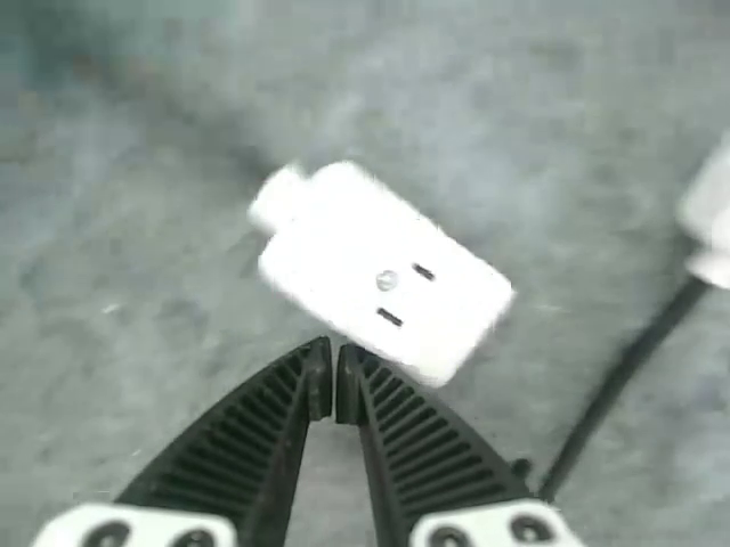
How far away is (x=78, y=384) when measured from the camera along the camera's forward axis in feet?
0.43

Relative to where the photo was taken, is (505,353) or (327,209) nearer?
(327,209)

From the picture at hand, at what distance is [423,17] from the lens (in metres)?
0.12

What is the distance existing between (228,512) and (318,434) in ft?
0.21

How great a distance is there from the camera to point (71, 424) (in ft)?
0.44

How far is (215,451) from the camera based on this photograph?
0.09 m

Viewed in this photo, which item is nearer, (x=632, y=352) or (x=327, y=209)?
(x=327, y=209)

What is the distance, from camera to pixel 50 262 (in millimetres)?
124

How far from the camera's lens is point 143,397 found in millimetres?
135

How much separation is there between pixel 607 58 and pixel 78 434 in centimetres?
16.3

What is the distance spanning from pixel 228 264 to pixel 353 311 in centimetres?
3.3

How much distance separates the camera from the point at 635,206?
0.13 m

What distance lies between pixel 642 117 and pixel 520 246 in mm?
43

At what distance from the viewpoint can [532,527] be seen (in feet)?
0.24

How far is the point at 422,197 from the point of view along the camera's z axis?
0.13 metres

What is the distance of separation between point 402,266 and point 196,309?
5.3cm

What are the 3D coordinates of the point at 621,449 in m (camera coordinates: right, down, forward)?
(0.077, 0.054, 0.153)

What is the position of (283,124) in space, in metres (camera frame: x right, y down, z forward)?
(-0.018, -0.034, 0.121)

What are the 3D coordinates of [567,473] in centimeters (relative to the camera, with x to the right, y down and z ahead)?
(6.0, 5.9, 15.0)

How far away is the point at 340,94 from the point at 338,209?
2.7 cm
